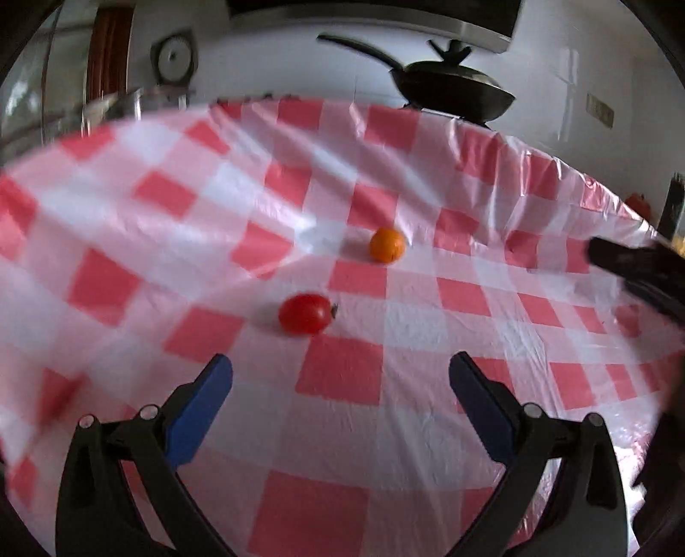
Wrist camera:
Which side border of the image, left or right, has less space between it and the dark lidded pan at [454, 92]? Right.
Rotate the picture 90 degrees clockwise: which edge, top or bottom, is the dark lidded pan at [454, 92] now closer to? Bottom.
